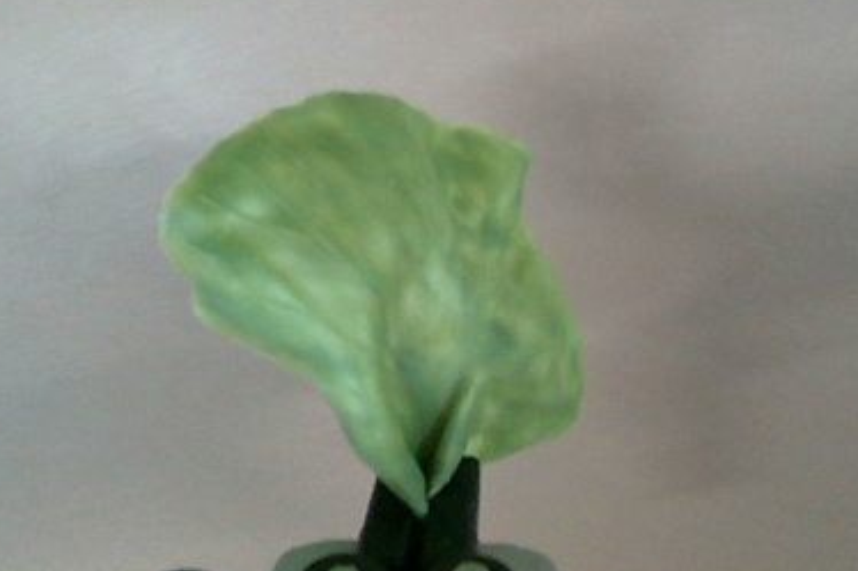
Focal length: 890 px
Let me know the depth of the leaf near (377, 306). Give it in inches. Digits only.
5.3

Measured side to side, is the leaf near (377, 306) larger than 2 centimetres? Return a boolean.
true

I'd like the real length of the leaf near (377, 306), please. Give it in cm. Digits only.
7.2

